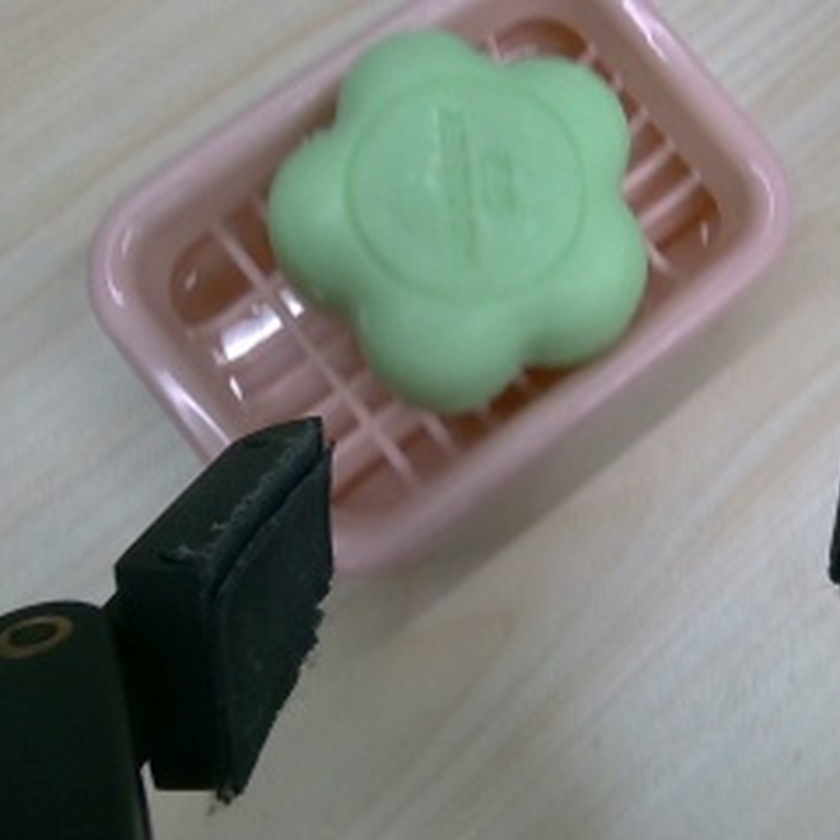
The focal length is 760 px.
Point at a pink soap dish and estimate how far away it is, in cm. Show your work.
Position in the image: (246, 362)
Opposite edges: (189, 440), (687, 49)
Span in the image = √((687 − 189)² + (440 − 49)²) = 633 px
Real span ≈ 12.3 cm
Distance = focal length × real span ÷ span in the image = 760 × 12.3 ÷ 633 = 14.8 cm
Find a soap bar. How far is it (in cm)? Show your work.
Position in the image: (460, 236)
Opposite edges: (348, 75), (599, 347)
Span in the image = √((599 − 348)² + (347 − 75)²) = 370 px
Real span ≈ 6.4 cm
Distance = focal length × real span ÷ span in the image = 760 × 6.4 ÷ 370 = 13.1 cm
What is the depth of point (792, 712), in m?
0.168
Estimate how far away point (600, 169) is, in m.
0.127
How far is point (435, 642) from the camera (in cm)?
16.3
